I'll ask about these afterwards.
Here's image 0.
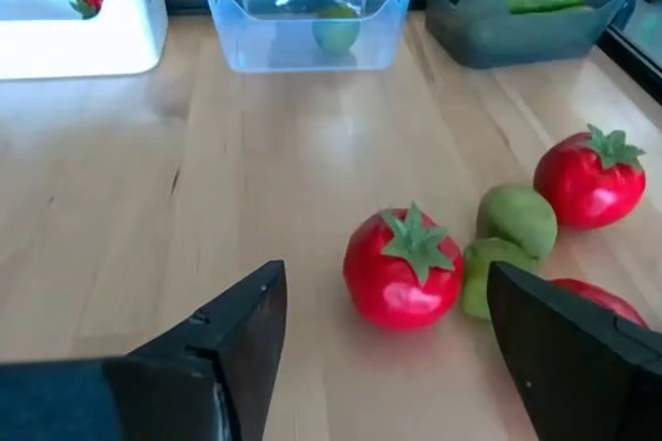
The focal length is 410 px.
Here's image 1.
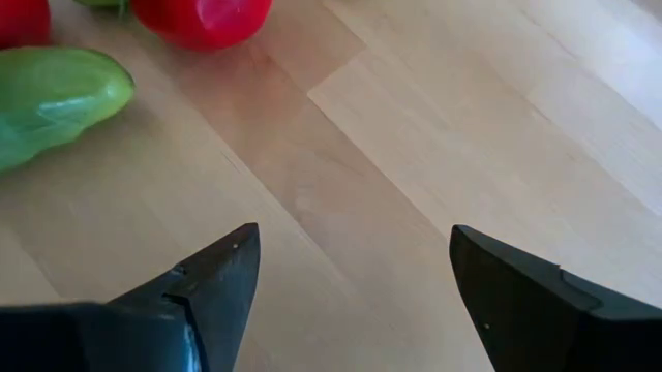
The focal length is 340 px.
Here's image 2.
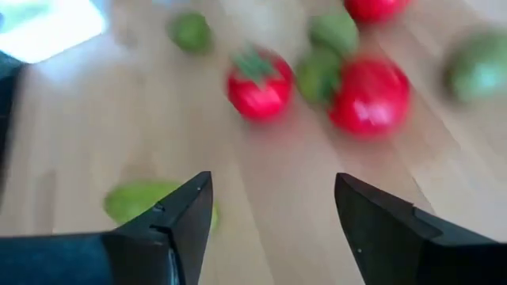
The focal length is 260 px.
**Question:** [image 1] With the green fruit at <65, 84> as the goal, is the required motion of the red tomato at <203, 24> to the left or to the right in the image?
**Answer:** left

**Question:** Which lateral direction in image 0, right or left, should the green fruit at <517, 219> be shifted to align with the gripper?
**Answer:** left

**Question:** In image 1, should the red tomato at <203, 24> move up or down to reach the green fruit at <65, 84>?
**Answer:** down

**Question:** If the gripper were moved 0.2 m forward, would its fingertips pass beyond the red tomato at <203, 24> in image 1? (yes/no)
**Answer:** yes

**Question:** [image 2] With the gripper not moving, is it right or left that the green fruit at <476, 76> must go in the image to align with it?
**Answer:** left

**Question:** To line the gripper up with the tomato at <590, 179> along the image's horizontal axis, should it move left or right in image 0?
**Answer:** right

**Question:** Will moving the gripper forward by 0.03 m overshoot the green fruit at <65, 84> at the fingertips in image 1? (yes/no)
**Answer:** no

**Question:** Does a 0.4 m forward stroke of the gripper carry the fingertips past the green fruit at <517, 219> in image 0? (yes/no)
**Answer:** yes

